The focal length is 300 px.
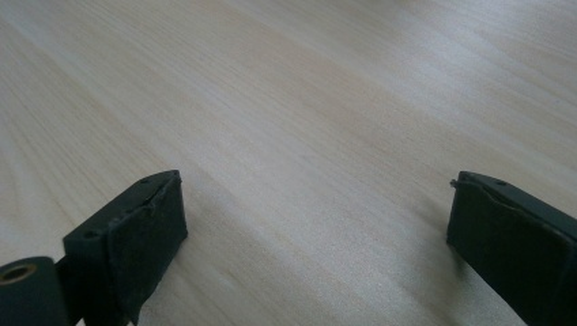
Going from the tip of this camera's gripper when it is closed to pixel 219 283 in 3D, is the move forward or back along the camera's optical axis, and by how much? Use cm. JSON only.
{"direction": "back", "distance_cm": 2.0}

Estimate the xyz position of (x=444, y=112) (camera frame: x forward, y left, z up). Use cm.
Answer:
(12.3, -6.5, 2.1)

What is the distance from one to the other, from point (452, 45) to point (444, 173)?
71 mm

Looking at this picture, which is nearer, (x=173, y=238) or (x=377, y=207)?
(x=173, y=238)

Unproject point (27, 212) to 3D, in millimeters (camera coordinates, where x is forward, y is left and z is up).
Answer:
(102, 90, -17)

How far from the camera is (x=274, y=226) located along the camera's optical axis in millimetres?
101

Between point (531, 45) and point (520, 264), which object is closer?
point (520, 264)

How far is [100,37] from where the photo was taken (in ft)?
0.472

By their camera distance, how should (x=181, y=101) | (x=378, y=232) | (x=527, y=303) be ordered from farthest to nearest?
(x=181, y=101), (x=378, y=232), (x=527, y=303)

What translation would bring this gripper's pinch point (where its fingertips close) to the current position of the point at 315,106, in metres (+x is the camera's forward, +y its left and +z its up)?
(0.012, -0.002, 0.030)

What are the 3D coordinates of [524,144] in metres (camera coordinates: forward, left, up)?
(0.115, -0.093, 0.007)

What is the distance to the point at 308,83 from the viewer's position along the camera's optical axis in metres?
0.130

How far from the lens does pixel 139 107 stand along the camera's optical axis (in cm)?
12.4

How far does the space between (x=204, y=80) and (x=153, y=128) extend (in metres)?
0.031

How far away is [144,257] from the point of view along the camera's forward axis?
0.211ft

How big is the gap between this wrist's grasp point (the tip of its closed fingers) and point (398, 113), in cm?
4.7

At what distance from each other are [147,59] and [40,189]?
7.0cm

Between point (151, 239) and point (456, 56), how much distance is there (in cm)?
14.7

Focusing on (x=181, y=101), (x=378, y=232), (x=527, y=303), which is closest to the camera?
(x=527, y=303)

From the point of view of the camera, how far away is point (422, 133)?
0.118 m

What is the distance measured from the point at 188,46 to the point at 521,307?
15.2cm

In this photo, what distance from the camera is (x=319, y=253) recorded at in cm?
9.7

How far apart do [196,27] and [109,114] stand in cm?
6.1

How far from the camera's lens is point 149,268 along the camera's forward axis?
6.6 centimetres

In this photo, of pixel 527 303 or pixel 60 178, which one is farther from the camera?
pixel 60 178

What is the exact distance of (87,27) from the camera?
14.7 centimetres

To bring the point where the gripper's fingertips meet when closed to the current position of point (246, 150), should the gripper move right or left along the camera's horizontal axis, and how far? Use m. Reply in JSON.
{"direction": "left", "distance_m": 0.025}
